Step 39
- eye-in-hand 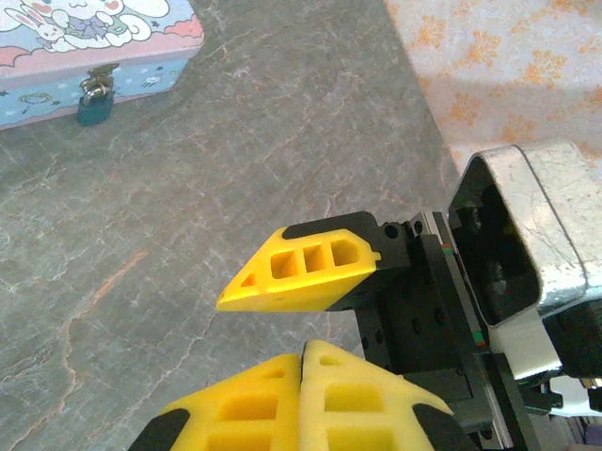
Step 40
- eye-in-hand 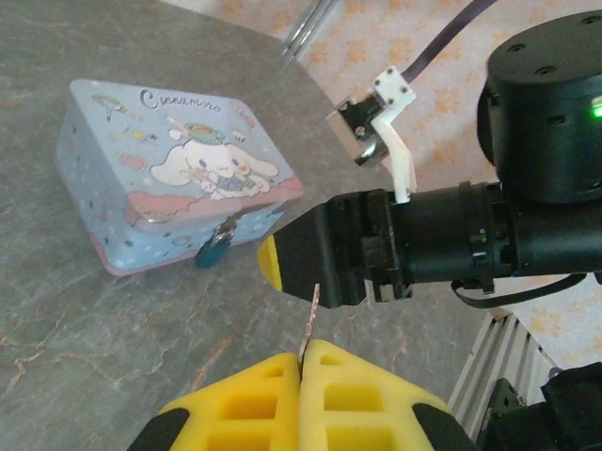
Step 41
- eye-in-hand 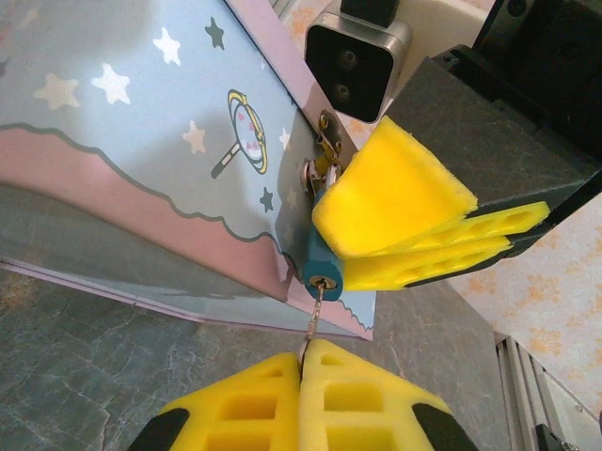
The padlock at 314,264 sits 9.9 centimeters from the camera.
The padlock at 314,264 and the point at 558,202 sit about 6.9 centimeters from each other.
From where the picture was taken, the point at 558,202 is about 10.1 centimeters away.
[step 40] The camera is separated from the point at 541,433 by 38.6 centimeters.
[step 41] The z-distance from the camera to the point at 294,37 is 71.1 centimeters.
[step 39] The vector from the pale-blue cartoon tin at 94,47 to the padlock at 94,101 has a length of 4.6 centimeters.
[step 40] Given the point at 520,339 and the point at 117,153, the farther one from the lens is the point at 520,339.
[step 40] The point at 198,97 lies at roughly 33.9 centimeters from the camera.
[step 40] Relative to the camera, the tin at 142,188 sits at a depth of 23.8 centimeters.
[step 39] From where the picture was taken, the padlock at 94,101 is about 27.4 centimeters away.
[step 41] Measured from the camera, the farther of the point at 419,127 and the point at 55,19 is the point at 419,127.
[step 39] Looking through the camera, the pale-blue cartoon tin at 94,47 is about 24.0 centimeters away.
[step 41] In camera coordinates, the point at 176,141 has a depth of 7.4 centimeters.
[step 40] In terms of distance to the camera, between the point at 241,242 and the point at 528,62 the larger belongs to the point at 241,242.
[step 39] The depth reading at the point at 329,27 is 51.5 centimeters.
